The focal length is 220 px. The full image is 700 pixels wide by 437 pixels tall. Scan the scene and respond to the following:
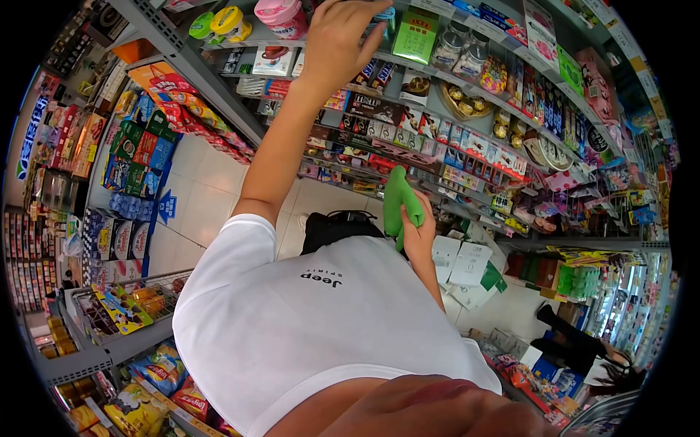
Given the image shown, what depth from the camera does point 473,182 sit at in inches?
29.14

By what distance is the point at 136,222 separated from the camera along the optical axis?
1.309 metres

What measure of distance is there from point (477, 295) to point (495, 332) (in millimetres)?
503

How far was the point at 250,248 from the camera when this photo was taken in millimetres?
278

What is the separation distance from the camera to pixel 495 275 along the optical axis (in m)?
1.348

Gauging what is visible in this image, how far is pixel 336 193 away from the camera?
1557mm

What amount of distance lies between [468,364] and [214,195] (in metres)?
1.906

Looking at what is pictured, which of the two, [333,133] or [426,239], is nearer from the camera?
[426,239]

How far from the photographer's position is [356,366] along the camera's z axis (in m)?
0.161

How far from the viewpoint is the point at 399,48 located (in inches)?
10.59

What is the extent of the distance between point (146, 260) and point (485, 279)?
291.1 centimetres

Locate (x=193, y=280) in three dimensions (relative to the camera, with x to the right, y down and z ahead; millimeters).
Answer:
(-162, 64, 195)

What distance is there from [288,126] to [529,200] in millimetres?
1038

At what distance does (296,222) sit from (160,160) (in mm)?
1403

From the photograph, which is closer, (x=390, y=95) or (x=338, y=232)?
(x=390, y=95)

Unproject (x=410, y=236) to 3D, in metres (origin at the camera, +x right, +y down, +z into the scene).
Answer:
(0.120, 0.028, 0.396)

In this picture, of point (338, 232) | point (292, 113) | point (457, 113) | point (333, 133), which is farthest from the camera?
point (333, 133)

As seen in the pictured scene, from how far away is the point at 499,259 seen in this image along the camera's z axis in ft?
4.452

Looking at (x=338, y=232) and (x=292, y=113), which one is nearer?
(x=292, y=113)

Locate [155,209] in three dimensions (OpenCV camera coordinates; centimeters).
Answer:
(-175.7, -10.6, 152.7)

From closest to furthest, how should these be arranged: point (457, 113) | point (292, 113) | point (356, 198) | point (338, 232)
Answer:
point (292, 113)
point (457, 113)
point (338, 232)
point (356, 198)

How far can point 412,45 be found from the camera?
0.260 meters

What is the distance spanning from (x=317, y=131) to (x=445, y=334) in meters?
0.722
